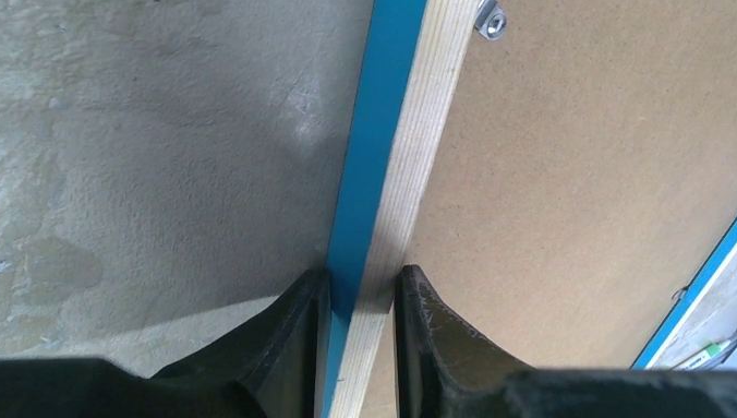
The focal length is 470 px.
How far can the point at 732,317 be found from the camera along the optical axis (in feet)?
1.972

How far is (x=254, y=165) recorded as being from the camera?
117 mm

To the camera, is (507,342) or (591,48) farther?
(507,342)

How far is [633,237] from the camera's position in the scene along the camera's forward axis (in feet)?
0.822

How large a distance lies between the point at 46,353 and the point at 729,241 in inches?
16.11

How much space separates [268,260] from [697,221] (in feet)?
0.935

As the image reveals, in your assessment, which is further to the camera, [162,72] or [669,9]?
[669,9]

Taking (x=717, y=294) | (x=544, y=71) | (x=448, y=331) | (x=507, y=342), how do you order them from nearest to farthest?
(x=448, y=331), (x=544, y=71), (x=507, y=342), (x=717, y=294)

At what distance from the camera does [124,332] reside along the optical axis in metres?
0.126

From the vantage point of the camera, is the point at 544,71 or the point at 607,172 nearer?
the point at 544,71

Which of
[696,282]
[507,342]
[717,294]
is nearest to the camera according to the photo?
[507,342]

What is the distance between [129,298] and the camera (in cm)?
12.1

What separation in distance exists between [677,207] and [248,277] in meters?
0.248

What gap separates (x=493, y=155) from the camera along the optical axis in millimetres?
153

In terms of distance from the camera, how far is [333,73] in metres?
0.113

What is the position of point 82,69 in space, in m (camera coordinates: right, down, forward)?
(-0.053, -0.026, 0.087)

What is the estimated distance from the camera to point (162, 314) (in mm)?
129

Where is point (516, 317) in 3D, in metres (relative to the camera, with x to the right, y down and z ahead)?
(0.073, 0.053, 0.230)

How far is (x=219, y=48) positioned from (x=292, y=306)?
0.057 metres

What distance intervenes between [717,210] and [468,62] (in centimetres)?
27.1

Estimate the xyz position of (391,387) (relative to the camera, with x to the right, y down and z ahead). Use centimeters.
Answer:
(1.0, 7.6, 20.1)

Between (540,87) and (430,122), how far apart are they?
51 mm

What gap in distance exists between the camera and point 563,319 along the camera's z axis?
0.263 meters
